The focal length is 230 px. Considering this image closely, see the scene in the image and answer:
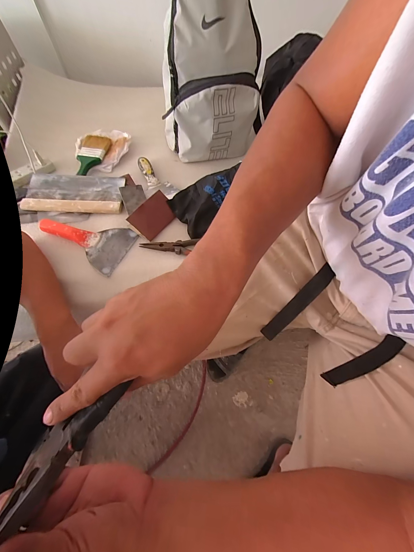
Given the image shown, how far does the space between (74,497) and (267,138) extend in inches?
14.69

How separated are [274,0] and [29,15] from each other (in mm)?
896

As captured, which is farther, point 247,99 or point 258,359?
point 258,359

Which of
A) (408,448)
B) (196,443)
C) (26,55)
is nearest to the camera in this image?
(408,448)

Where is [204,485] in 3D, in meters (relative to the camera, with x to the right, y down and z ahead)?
(-0.003, 0.206, 0.227)

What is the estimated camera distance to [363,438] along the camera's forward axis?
27.4 centimetres

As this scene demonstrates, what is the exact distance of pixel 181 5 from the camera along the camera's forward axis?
0.45m

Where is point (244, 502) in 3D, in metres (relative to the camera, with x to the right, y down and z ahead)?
(0.035, 0.208, 0.212)

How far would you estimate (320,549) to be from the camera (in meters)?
0.19

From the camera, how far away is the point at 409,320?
0.706 ft

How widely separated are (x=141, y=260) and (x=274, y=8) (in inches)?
44.06

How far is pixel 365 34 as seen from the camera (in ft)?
0.50

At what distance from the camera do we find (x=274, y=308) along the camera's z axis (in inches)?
15.21

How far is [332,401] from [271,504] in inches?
6.36

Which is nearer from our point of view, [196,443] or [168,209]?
[168,209]

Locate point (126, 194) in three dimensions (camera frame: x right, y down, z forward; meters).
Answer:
(-0.208, -0.212, 0.601)

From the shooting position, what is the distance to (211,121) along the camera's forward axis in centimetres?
57.8

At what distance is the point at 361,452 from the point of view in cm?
26.8

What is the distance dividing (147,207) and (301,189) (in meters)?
0.41

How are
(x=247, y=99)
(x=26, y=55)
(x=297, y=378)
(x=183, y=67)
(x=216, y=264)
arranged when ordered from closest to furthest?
(x=216, y=264)
(x=183, y=67)
(x=247, y=99)
(x=297, y=378)
(x=26, y=55)

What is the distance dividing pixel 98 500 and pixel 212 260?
0.24 meters

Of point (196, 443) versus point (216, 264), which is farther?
point (196, 443)

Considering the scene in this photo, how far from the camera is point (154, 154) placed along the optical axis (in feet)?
2.35
